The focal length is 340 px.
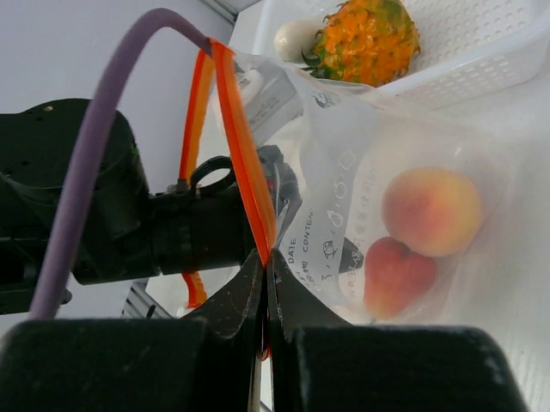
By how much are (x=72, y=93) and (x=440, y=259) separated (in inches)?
29.02

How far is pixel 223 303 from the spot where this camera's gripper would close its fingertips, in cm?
6.4

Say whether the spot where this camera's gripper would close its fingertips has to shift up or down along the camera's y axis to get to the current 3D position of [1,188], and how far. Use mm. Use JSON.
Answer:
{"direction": "up", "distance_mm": 30}

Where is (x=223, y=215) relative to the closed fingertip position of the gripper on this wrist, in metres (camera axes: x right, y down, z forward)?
(-0.029, -0.016, 0.063)

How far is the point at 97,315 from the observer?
784 mm

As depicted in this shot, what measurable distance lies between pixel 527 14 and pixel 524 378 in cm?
32.7

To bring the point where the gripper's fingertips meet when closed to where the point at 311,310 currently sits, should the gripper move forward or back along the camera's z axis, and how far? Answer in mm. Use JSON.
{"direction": "back", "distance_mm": 67}

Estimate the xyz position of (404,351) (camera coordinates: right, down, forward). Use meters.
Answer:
(0.013, 0.014, 0.032)

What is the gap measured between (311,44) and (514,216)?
0.288 meters

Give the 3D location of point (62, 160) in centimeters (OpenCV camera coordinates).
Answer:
(-9.1, -2.1, 14.3)

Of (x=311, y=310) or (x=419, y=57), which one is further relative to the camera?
(x=419, y=57)

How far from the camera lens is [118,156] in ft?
0.492

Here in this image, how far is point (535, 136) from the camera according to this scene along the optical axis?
28.8 centimetres

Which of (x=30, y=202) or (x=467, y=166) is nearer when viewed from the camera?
(x=30, y=202)

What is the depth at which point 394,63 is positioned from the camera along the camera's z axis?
35.8cm

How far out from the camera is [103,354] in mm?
31

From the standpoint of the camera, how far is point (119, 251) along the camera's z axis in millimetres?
200

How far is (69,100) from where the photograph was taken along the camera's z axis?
6.14 inches

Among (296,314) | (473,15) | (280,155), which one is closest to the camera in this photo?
(296,314)

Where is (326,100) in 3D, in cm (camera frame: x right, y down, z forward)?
(2.8, -6.0, 18.7)

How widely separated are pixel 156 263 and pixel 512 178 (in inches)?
11.83

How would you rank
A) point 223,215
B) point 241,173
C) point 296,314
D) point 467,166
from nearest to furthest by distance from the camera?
point 296,314
point 241,173
point 223,215
point 467,166

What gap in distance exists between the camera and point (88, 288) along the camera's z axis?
0.764 m

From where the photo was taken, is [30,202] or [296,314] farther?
[30,202]

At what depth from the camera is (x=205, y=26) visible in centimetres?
84.4

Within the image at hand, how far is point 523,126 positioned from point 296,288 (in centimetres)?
31.0

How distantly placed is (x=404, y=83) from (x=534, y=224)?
0.516 feet
